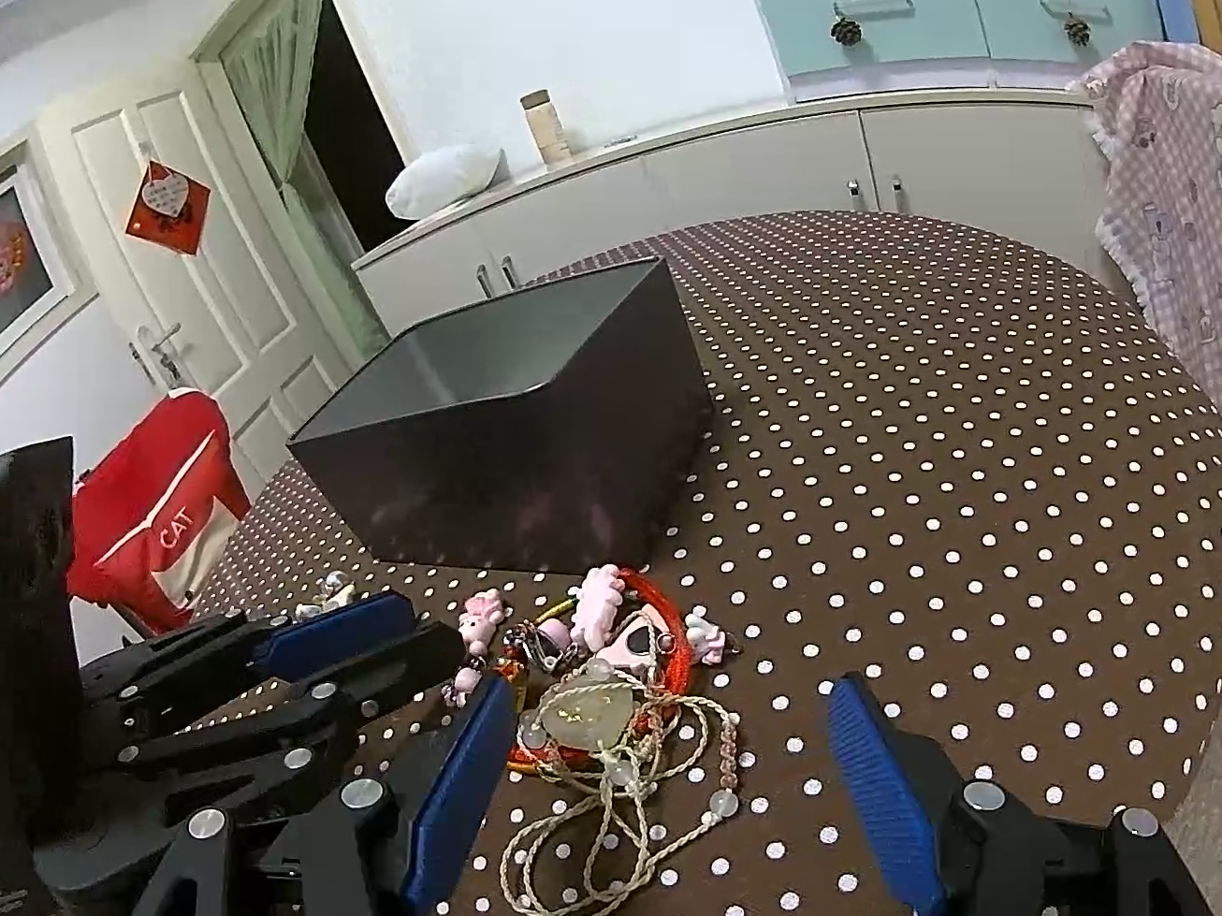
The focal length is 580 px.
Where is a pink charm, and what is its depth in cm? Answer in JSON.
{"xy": [602, 589], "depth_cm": 16.1}
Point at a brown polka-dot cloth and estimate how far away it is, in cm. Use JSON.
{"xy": [960, 485], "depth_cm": 15.9}
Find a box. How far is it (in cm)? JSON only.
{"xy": [529, 429], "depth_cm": 14.3}
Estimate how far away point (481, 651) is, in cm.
17.1
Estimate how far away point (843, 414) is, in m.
0.202
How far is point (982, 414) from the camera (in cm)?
17.7
